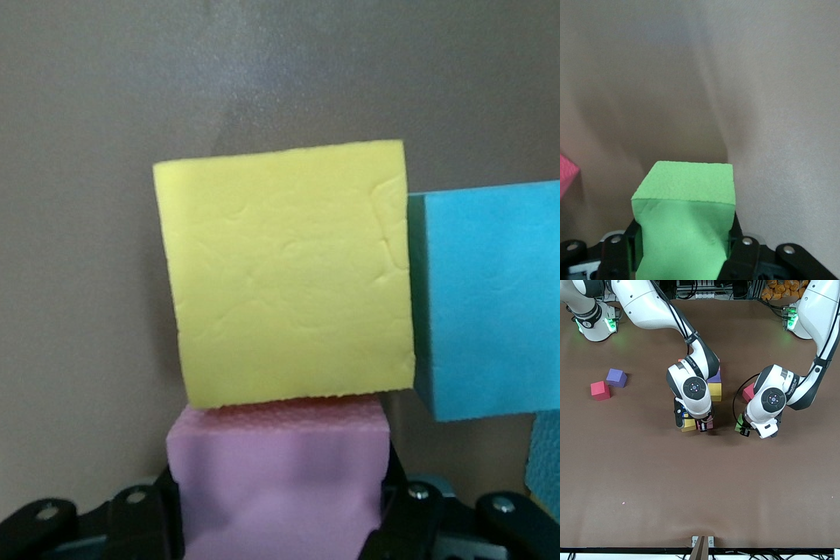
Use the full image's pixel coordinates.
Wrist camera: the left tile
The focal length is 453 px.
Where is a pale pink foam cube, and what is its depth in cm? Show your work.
Position in the image: (280, 474)
Edge pixels: (179, 488), (383, 476)
Span in pixels = √((383 - 179)² + (488 - 476)²) = 204 px
Actual span ≈ 5.3 cm
Distance from the camera = focal length · actual span / span in pixels = 453 · 5.3 / 204 = 11.8 cm
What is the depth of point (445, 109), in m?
0.163
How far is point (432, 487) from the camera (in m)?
0.114
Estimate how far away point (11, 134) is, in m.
0.157
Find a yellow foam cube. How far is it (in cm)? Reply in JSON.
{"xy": [287, 275], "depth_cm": 10.6}
